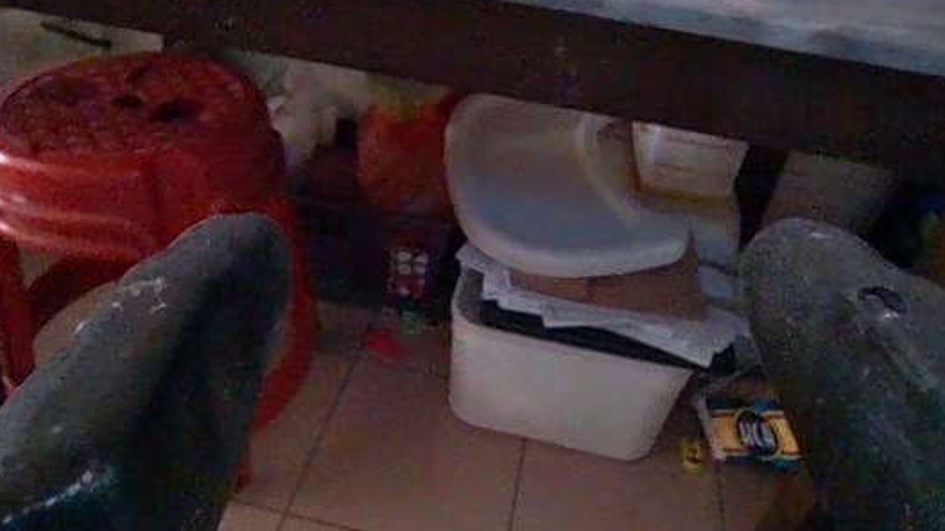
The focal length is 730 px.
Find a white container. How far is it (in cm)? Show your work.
Pixel: (581, 399)
Opposite edges: (452, 338), (659, 433)
Span in the image = √((659 − 452)² + (433 − 338)²) = 228 px
True span ≈ 30.5 cm
Distance = focal length × true span / span in the image = 730 × 30.5 / 228 = 97.7 cm
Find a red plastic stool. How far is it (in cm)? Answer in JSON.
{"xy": [106, 155], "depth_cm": 66.2}
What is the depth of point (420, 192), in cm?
108.0
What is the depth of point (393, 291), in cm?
116.7
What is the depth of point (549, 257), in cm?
89.8
